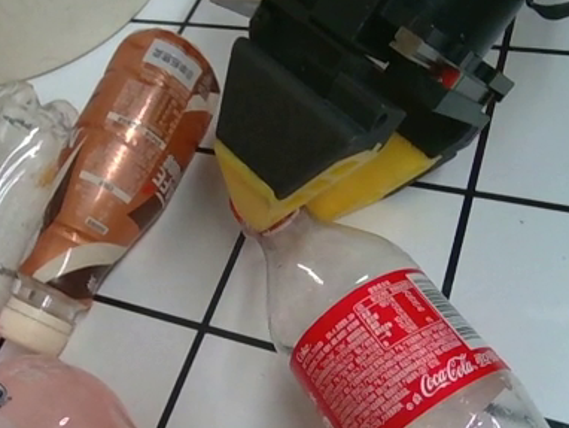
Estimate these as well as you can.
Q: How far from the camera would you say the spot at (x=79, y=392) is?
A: 8.0 inches
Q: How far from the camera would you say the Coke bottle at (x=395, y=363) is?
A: 7.2 inches
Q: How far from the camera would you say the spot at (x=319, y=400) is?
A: 7.8 inches
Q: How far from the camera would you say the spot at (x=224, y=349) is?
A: 10.3 inches
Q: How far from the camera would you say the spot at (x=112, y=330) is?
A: 10.9 inches
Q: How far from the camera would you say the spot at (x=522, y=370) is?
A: 9.3 inches
